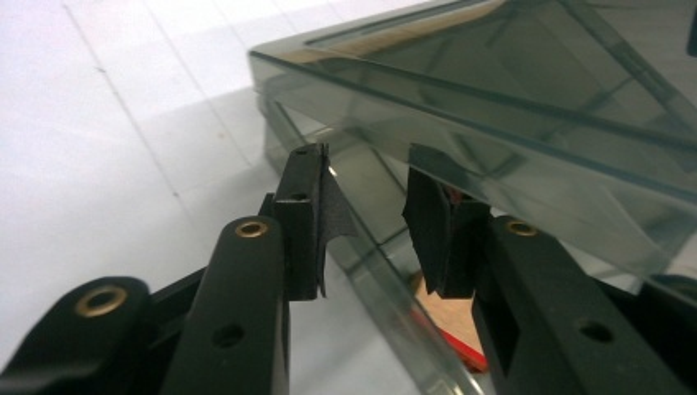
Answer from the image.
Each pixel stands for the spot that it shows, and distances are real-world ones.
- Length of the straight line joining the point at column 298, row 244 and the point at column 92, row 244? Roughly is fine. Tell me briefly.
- Close to 84 millimetres.
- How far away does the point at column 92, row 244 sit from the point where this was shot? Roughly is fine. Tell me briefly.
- I'd say 120 millimetres.
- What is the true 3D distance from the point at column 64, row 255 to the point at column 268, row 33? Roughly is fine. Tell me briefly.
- It comes to 132 millimetres.
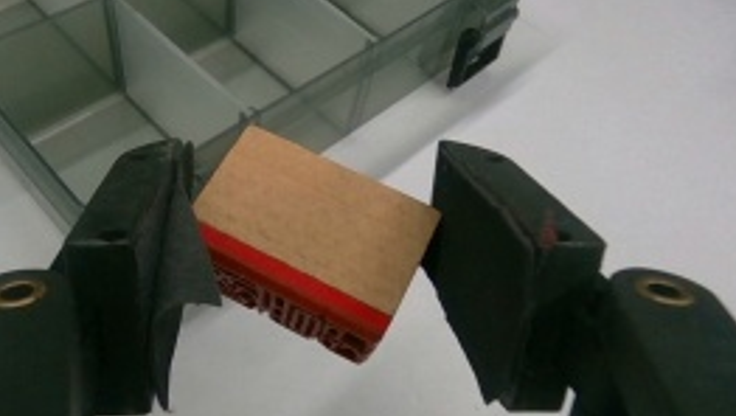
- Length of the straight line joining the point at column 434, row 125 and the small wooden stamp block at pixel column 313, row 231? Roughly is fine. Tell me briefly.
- Close to 138 millimetres.
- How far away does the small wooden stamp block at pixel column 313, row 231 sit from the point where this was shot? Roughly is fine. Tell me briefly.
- I'd say 100 millimetres.
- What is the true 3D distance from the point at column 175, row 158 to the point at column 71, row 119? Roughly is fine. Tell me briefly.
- It comes to 118 millimetres.
